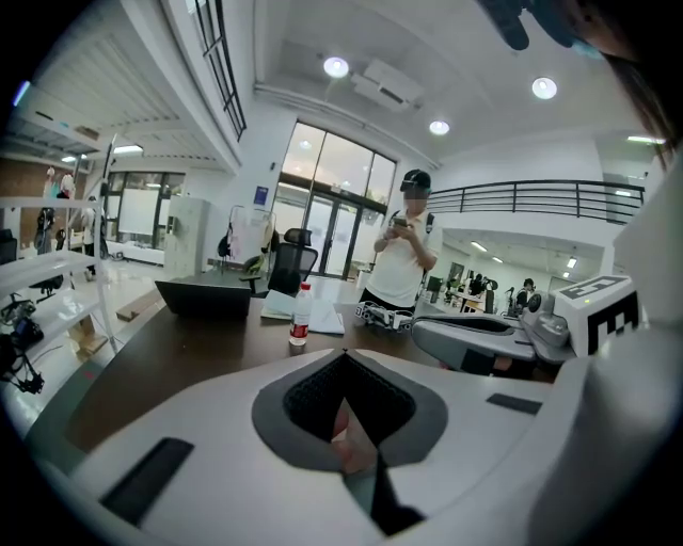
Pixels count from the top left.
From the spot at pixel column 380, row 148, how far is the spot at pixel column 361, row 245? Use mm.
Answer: 3168 mm
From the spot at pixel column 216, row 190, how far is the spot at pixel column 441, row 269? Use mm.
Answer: 7329 mm
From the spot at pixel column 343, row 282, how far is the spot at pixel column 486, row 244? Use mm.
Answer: 4535 mm
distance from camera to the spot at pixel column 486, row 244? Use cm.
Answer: 390.5 cm
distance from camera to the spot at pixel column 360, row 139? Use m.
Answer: 4.019 m
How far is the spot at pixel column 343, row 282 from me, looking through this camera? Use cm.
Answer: 477.8 cm
